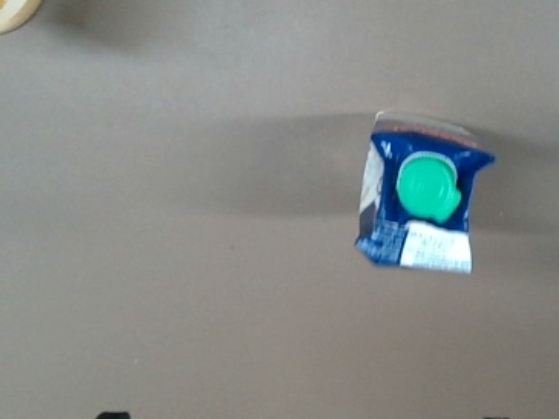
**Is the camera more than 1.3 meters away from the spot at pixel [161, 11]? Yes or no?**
no

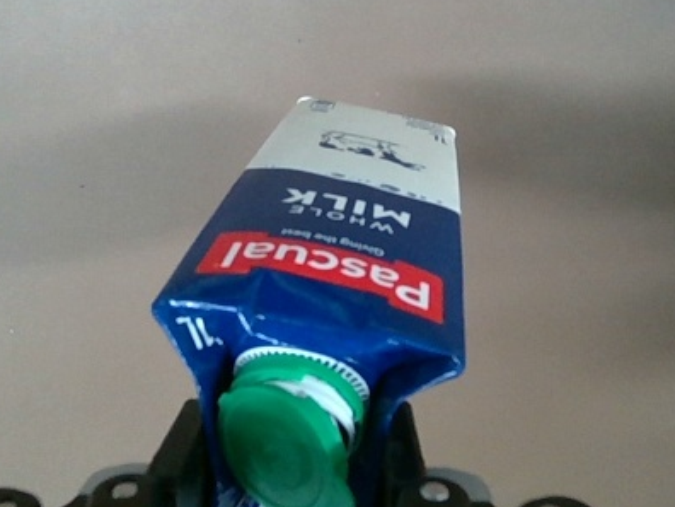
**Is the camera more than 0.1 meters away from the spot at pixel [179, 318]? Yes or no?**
yes

